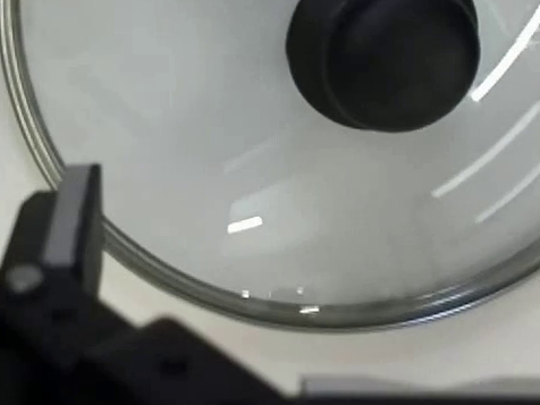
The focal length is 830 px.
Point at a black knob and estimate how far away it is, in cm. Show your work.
Pixel: (382, 47)
Endpoints: (287, 39), (478, 39)
Size in pixels = 478 - 287 = 191 px
Actual size ≈ 5.6 cm
Depth = focal length · actual size / size in pixels = 830 · 5.6 / 191 = 24.3 cm
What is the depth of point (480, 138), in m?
0.318
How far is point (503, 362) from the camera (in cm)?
35.0
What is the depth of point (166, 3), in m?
0.298
